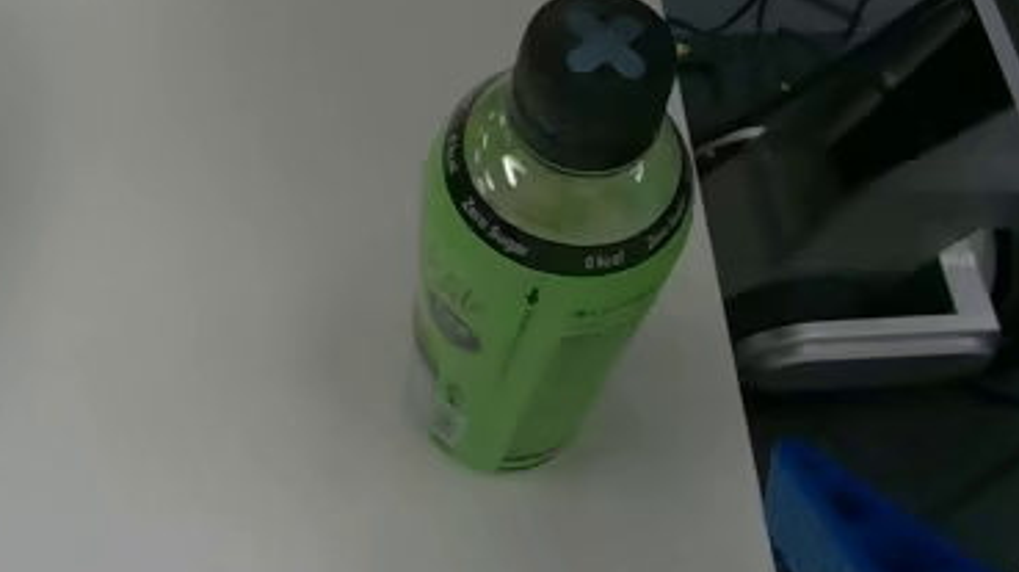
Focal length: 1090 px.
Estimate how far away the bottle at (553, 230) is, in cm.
24.7
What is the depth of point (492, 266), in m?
0.237
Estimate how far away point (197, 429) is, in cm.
37.9
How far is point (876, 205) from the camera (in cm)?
70.0
